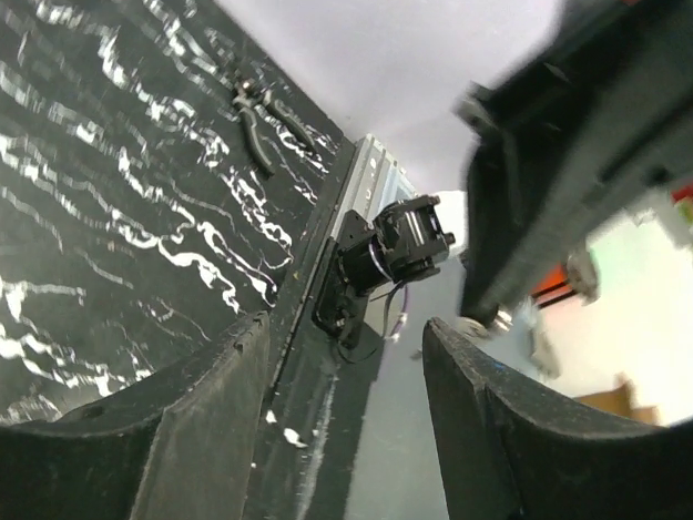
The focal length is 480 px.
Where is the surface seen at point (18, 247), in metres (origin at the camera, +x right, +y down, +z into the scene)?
(-0.241, -0.009, 0.351)

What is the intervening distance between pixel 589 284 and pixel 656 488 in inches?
80.85

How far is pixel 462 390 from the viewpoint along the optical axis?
9.5 cm

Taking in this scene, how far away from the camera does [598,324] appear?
101.49 inches

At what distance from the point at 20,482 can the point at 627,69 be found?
0.18 metres

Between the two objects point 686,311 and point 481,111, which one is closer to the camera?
point 481,111

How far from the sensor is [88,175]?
0.42m

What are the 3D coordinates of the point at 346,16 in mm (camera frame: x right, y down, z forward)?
(1, -339, 666)

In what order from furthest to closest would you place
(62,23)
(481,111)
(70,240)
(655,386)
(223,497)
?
(655,386), (62,23), (70,240), (481,111), (223,497)

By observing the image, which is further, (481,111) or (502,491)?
(481,111)

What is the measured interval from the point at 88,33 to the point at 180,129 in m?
0.12

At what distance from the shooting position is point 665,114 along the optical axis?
0.524 feet

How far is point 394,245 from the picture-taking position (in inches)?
20.83

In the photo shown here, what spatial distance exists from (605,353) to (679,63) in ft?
8.79

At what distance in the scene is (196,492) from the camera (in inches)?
3.21

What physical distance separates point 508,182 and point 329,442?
379mm

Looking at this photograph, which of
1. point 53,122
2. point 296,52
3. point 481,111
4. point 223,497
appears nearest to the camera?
point 223,497

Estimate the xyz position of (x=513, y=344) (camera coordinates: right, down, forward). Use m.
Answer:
(0.318, 0.160, 0.903)

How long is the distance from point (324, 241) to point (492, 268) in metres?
0.45

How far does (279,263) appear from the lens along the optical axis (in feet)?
1.78

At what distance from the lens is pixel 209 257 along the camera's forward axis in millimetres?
475

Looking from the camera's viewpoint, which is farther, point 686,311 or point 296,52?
point 686,311

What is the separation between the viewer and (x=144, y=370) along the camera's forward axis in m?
0.38
